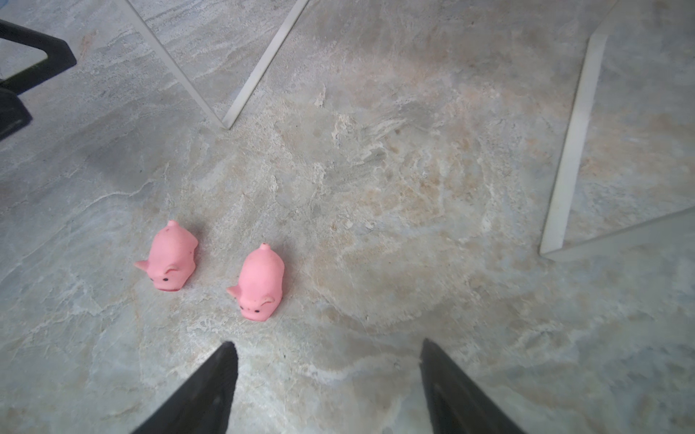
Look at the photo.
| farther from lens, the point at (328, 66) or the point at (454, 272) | the point at (328, 66) |
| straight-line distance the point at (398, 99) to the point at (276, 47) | 0.14 metres |
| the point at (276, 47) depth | 0.26 metres |
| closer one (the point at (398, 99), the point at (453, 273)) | the point at (453, 273) |
